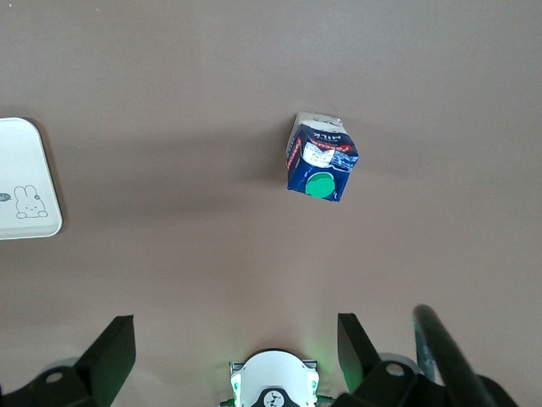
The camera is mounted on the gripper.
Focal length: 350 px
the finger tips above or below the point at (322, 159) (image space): below
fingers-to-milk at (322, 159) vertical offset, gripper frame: 7 cm up
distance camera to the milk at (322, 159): 39 cm
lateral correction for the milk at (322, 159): 8 cm to the right
